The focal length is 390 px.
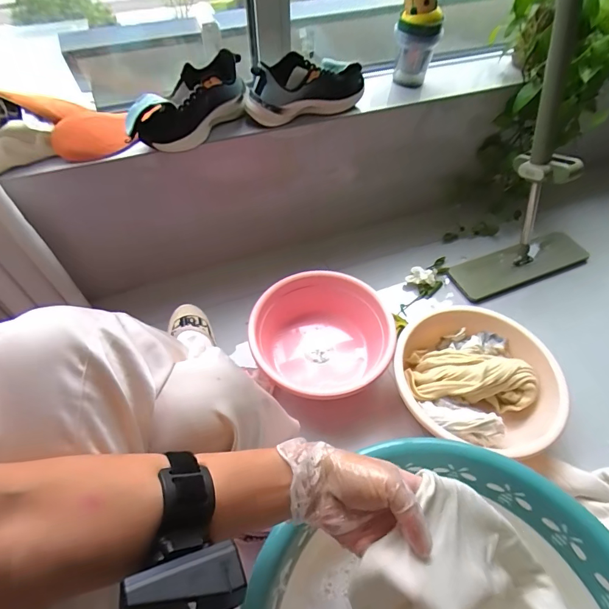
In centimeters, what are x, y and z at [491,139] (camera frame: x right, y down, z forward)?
(53.1, -47.0, 110.4)

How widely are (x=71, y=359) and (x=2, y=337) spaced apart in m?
0.050

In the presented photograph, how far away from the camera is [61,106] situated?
718mm

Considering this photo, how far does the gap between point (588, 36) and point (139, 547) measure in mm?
1278

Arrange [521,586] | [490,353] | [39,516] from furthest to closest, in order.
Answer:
[490,353] → [521,586] → [39,516]

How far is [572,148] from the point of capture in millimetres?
1072

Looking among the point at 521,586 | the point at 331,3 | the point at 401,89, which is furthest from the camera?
the point at 331,3

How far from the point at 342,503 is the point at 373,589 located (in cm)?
6.1

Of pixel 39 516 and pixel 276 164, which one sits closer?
pixel 39 516

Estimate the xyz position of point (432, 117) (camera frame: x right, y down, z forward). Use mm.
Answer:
(386, -564, 1171)

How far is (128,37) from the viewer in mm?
1000

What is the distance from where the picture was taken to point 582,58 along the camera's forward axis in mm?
928

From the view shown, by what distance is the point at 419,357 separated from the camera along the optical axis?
2.765 ft

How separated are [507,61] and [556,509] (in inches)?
44.35

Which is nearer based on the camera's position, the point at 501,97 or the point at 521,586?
the point at 521,586

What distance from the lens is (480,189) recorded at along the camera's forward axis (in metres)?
1.185

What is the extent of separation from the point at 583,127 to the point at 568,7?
0.375 metres

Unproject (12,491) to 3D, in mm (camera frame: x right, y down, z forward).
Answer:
(-167, 106, 222)

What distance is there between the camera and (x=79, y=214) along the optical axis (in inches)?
35.35

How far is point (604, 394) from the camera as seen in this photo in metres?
0.871

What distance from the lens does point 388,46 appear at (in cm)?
113.3

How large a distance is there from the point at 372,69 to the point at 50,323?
0.996 metres

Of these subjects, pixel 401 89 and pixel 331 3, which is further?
pixel 331 3
